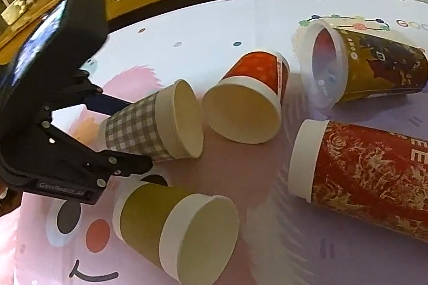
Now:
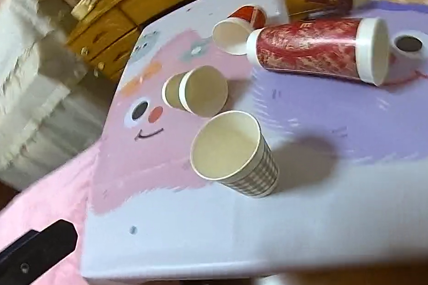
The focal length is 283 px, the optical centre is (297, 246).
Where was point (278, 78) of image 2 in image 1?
[325, 217]
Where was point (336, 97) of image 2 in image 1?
[418, 268]
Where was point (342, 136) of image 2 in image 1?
out of view
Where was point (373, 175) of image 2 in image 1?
out of view
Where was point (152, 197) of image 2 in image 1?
out of view
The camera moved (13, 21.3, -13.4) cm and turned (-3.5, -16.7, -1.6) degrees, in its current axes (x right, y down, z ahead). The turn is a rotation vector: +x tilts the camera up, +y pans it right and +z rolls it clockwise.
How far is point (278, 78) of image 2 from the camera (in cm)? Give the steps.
Match in image 1: (325, 217)
Lens distortion: too large to triangulate
Estimated depth ≈ 37.4 cm
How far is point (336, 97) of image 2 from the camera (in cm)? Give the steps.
Match in image 1: (418, 268)
Lens distortion: too large to triangulate
Estimated depth ≈ 34.3 cm
